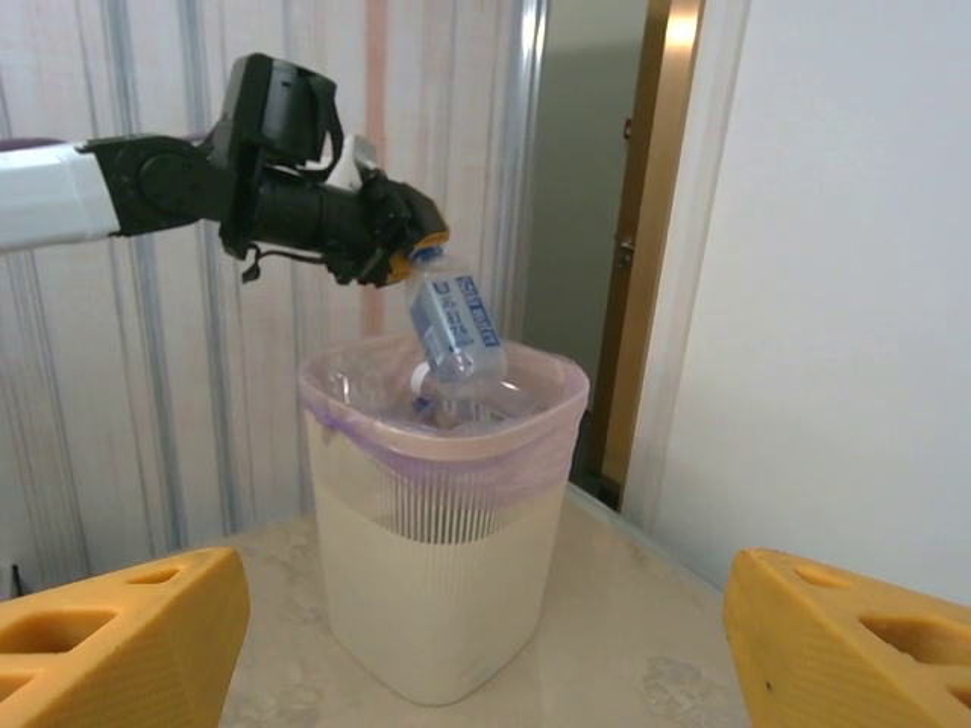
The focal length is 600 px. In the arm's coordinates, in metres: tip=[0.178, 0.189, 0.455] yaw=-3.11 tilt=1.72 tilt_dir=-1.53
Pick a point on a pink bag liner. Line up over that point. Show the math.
Pink bag liner: at (440, 440)
Going straight down, the gripper lands: below the picture
Gap right in the picture ≈ -0.026 m
Gap up in the picture ≈ 0.338 m
Picture right, in the arm's axes = (cos(yaw), sin(yaw)) = (cos(-3.11), sin(-3.11)) = (-1.000, -0.032)
Picture up, in the arm's axes = (-sin(yaw), cos(yaw)) = (0.032, -1.000)
Move = gap right · picture right + gap up · picture up = -0.026 · (-1.000, -0.032) + 0.338 · (0.032, -1.000) = (0.037, -0.337) m
New position = tip + move = (0.178, 0.189) + (0.037, -0.337) = (0.215, -0.148) m
Distance to move = √(0.037² + (-0.337)²) = 0.339 m
Lined up before moving (within 0.02 m)? 0.339 ≥ 0.02, so no
